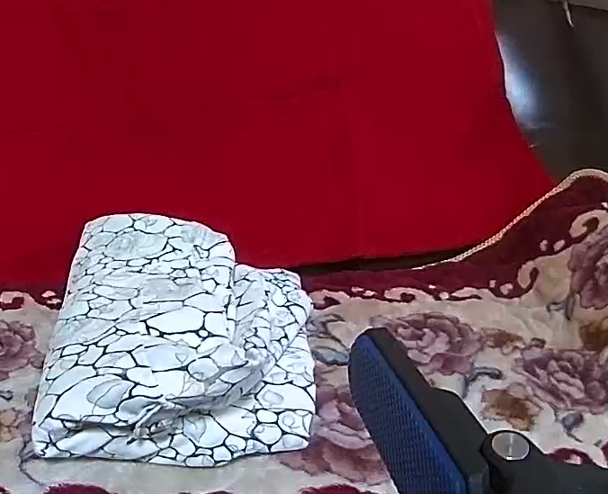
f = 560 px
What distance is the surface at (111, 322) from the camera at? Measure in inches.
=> Approximately 19.6 in.
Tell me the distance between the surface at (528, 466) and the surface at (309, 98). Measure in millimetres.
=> Close to 804 mm.
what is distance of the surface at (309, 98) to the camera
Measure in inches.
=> Looks like 33.2 in.
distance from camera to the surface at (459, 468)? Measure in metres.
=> Roughly 0.086 m.
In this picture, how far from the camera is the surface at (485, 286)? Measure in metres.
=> Looks like 0.768 m.
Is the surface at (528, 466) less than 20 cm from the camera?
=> yes
